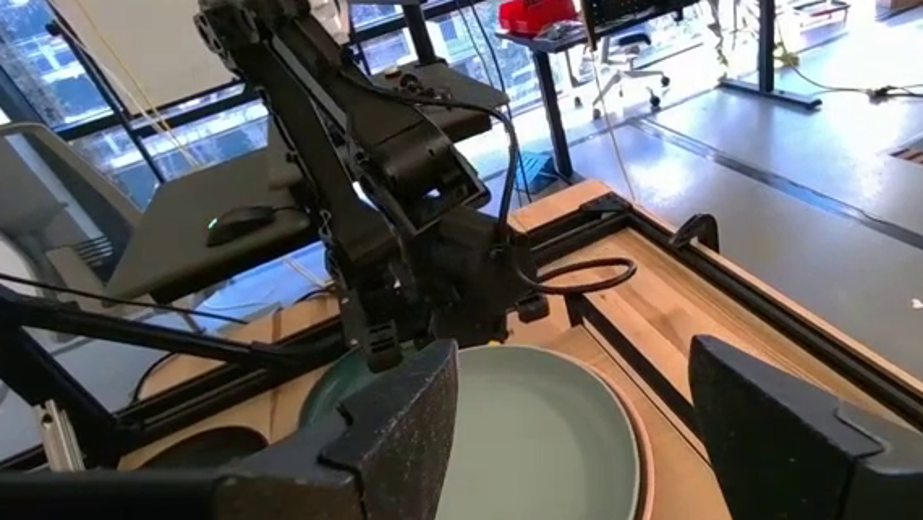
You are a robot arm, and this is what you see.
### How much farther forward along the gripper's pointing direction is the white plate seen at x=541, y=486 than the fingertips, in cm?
14.0 cm

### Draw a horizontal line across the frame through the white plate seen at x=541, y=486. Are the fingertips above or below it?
above

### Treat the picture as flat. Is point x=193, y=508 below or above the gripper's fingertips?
below

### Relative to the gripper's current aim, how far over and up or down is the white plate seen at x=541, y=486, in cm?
0.2 cm to the left, 16.5 cm down

